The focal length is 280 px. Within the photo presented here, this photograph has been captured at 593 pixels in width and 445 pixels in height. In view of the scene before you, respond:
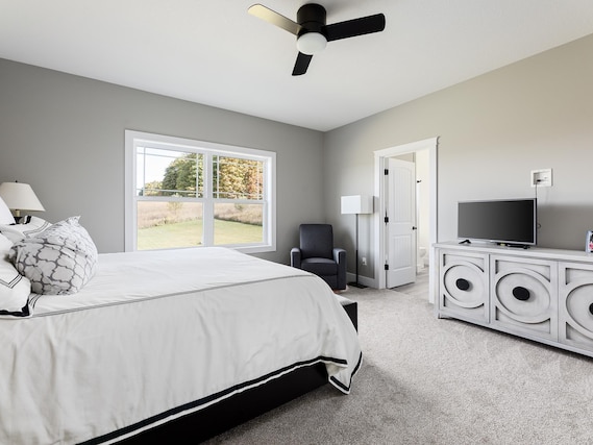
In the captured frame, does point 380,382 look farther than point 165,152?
No

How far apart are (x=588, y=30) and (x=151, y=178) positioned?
4708 mm

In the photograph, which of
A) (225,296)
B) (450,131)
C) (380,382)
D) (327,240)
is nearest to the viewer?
(225,296)

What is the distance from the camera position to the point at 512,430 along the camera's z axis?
1.50 m

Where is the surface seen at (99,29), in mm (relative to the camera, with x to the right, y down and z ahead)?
(-1645, -1611, 2325)

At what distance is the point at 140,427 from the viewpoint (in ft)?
3.67

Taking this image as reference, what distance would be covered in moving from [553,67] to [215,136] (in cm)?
385

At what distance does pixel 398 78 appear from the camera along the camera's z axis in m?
3.22

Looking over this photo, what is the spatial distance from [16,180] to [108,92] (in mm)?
1359

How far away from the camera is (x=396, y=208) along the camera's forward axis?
15.0 feet

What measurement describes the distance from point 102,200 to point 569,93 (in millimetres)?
4904

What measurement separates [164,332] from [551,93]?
148 inches

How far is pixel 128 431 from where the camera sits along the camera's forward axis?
3.59ft

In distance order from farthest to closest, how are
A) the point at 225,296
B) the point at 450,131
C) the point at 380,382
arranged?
1. the point at 450,131
2. the point at 380,382
3. the point at 225,296

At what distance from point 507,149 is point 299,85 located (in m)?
2.38

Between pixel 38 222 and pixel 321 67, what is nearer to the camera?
pixel 38 222

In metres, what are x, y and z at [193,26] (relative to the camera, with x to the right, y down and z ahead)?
(-0.85, -1.61, 2.30)

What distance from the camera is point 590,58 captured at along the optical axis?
250cm

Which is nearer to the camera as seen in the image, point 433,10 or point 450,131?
point 433,10

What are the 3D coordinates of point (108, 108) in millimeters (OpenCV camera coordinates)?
(-2205, -1337, 3275)

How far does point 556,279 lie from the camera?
2333 mm

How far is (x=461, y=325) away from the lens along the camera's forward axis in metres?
2.92

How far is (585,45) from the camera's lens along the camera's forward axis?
2.52m
